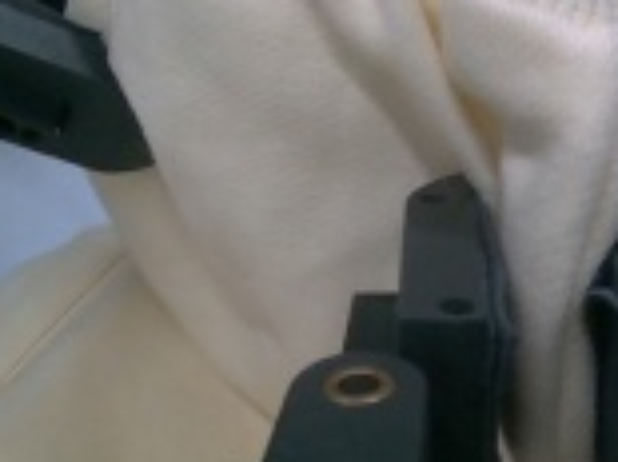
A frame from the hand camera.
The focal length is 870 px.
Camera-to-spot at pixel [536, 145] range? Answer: around 3.1 inches
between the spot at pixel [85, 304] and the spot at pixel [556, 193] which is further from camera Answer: the spot at pixel [85, 304]
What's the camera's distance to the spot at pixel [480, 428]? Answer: around 2.8 inches
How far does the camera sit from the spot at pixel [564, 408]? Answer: around 3.2 inches
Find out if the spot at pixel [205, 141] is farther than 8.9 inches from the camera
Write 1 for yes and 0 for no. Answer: 0
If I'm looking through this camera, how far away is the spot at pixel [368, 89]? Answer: around 3.6 inches
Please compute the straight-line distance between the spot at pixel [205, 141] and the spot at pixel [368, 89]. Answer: around 0.8 inches
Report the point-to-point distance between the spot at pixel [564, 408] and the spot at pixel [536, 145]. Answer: around 1.0 inches
